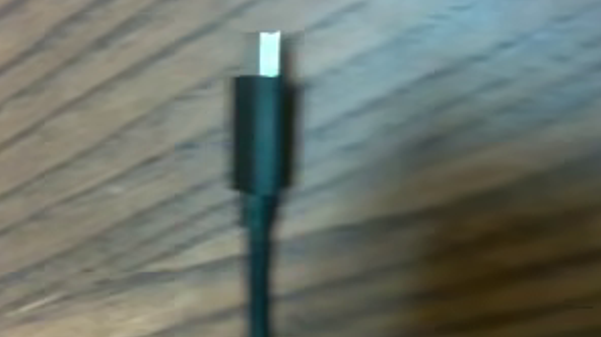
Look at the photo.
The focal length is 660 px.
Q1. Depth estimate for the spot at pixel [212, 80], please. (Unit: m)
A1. 0.12

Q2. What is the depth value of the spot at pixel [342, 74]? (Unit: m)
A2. 0.12

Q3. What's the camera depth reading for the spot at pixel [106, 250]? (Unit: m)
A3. 0.13

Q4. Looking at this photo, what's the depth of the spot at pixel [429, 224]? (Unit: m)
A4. 0.11

